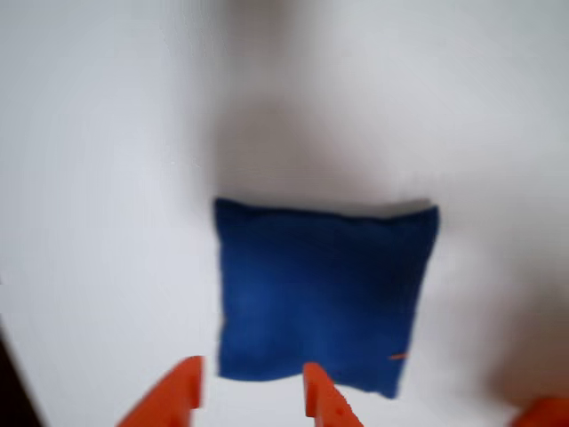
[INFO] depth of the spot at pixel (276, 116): 16.4 centimeters.
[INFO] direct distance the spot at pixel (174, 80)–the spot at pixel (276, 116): 5.7 centimeters.
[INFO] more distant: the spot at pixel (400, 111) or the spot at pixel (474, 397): The spot at pixel (474, 397).
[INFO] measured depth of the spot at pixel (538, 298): 16.1 centimeters.
